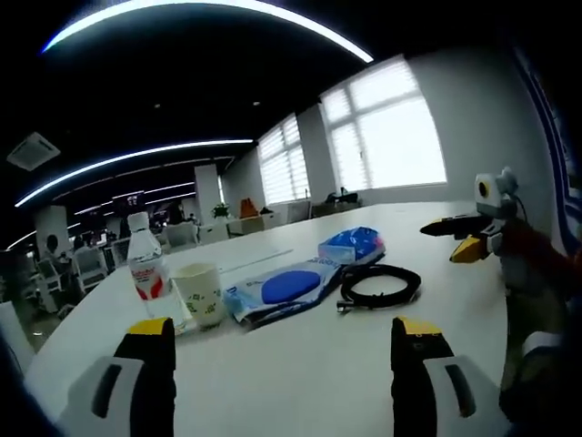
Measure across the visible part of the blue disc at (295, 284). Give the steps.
Physical size: about 10.2 cm
Endpoints: (261, 291), (320, 280)
Apparent size = sqrt((320 - 261)^2 + (291 - 280)^2) = 60 px
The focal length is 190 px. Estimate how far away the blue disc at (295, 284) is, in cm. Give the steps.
Depth = focal length * physical size / apparent size = 190 * 10.2 / 60 = 32.3 cm
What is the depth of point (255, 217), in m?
3.365
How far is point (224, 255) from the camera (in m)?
0.709
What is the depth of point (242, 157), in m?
5.283
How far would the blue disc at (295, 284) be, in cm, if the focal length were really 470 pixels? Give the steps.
Depth = focal length * physical size / apparent size = 470 * 10.2 / 60 = 79.9 cm
